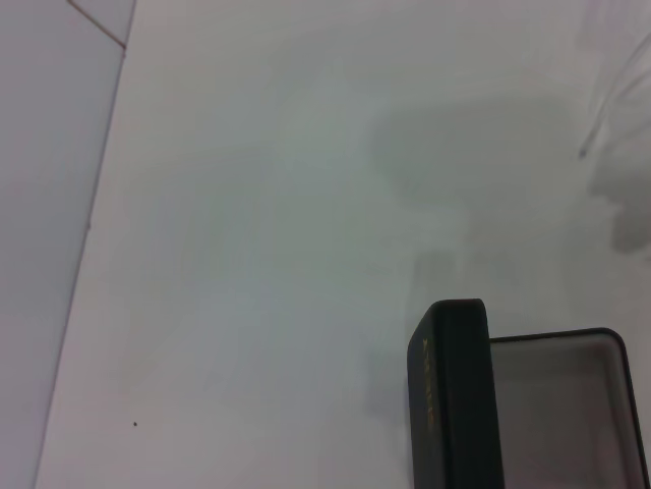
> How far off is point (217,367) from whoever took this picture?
~33.6 cm
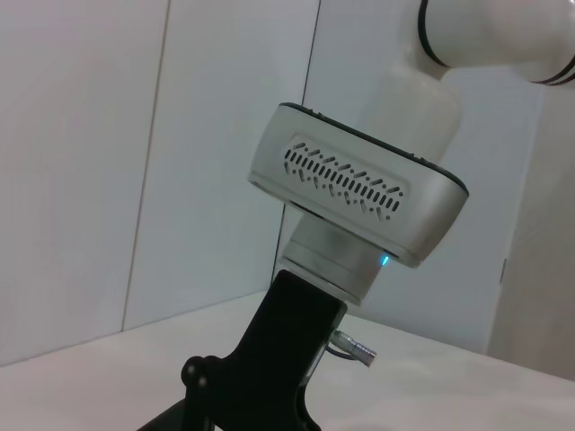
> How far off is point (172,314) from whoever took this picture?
~77.3 cm
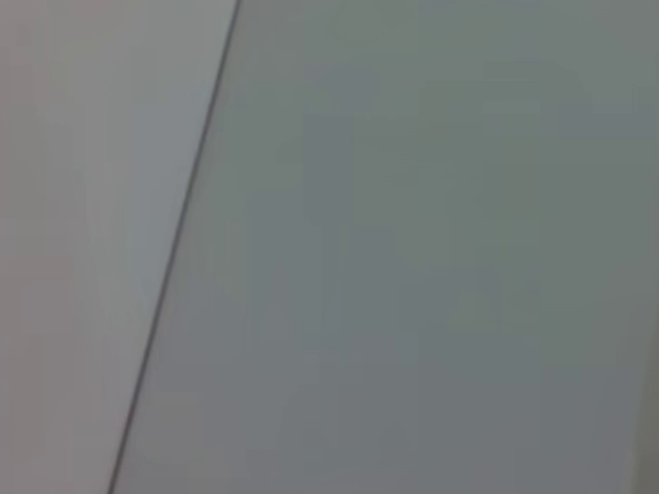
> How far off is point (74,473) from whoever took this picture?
~80.8 cm
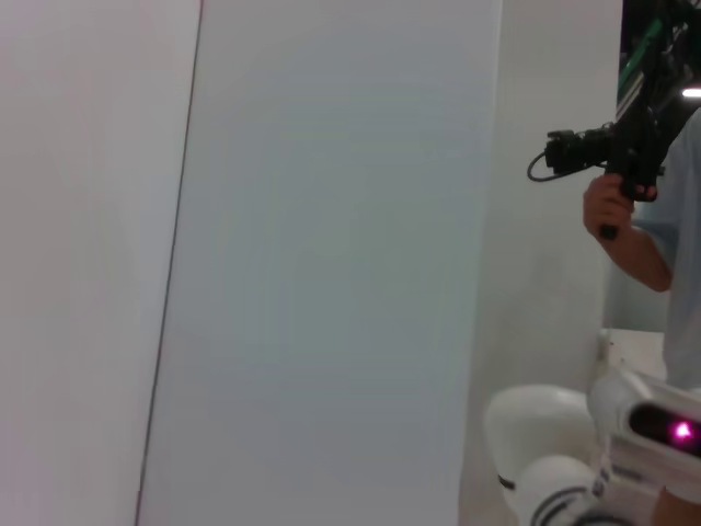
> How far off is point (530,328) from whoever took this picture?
~158.1 cm
